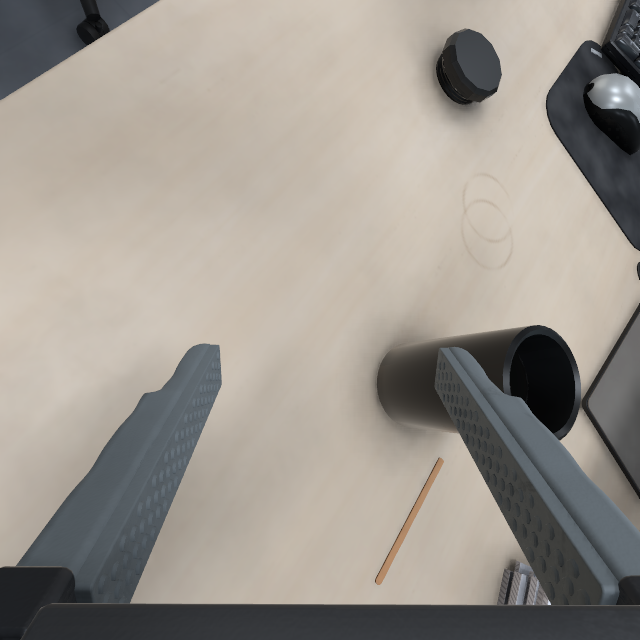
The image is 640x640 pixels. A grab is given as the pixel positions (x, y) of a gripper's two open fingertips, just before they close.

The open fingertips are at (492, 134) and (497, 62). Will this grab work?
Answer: No

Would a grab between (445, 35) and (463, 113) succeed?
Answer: Yes

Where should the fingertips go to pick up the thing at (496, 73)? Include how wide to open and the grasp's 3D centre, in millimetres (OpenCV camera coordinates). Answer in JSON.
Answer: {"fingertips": [[435, 35], [485, 113]], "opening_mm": 90, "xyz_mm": [141, -245, 443]}

